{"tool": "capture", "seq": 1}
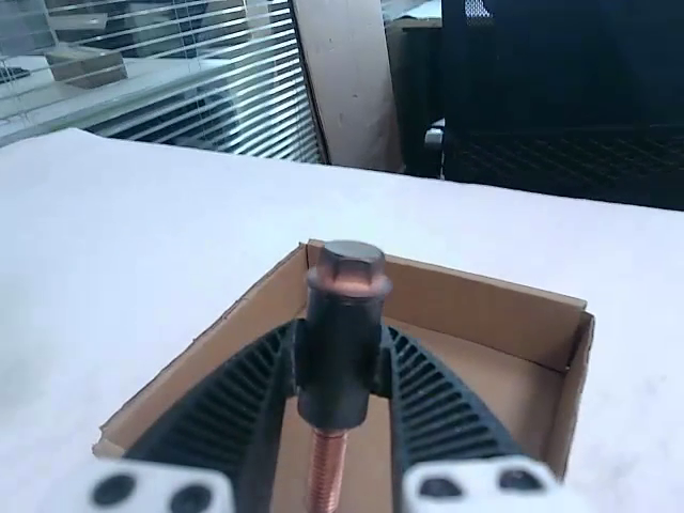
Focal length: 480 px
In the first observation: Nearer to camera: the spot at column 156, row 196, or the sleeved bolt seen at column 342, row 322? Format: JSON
{"value": "sleeved bolt seen at column 342, row 322"}
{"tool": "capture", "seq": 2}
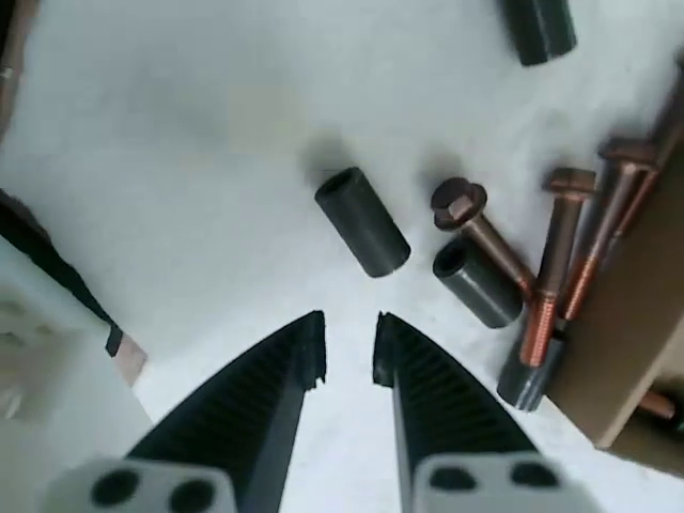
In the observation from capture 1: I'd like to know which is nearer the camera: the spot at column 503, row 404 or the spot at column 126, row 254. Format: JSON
{"value": "spot at column 503, row 404"}
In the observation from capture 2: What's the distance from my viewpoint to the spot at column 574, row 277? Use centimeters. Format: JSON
{"value_cm": 20.8}
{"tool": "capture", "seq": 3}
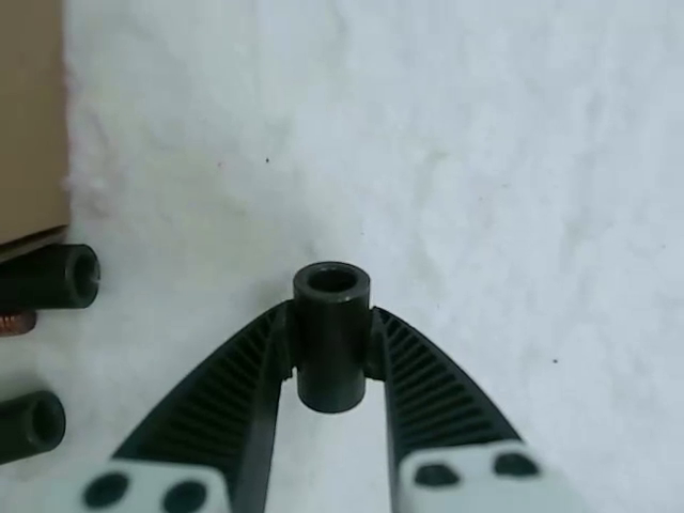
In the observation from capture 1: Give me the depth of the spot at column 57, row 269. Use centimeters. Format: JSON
{"value_cm": 43.2}
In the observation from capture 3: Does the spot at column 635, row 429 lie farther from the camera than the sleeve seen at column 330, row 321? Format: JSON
{"value": true}
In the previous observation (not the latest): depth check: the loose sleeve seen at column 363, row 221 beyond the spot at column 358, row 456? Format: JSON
{"value": false}
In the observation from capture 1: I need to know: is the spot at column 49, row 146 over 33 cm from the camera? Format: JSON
{"value": true}
